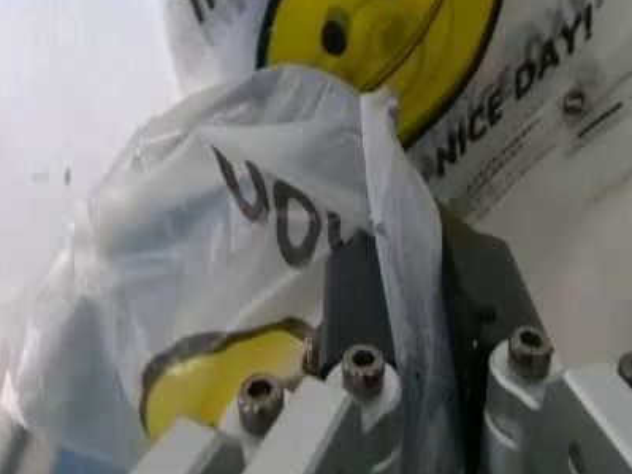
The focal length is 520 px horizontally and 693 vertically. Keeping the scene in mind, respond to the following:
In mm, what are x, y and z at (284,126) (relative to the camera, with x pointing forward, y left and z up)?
(143, 8, 23)

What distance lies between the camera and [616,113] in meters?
0.317

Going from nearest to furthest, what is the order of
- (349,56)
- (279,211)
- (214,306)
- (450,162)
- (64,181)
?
(279,211) → (214,306) → (349,56) → (450,162) → (64,181)

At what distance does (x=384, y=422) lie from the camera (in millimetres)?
85

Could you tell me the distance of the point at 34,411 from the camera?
0.207 meters

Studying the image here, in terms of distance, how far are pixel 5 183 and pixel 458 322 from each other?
0.397 m

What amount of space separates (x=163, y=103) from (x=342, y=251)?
267 mm

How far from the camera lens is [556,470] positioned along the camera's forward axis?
82 millimetres

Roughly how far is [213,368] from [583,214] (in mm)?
298

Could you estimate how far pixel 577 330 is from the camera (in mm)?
416

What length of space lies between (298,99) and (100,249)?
9.0 cm

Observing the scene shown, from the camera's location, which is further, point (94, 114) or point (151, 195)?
point (94, 114)

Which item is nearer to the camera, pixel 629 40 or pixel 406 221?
pixel 406 221

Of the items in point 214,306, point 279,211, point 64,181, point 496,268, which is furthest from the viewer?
point 64,181

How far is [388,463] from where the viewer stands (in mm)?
88

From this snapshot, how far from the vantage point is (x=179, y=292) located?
0.173m

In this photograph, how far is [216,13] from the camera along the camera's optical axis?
0.286 meters

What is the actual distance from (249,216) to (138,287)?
5.6 cm

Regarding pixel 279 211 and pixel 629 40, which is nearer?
pixel 279 211

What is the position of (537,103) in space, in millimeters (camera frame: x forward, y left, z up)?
(316, -140, 63)

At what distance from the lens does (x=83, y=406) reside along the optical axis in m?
0.205

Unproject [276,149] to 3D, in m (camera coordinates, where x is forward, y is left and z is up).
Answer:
(0.141, 0.010, 0.018)

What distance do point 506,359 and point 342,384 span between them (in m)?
0.029
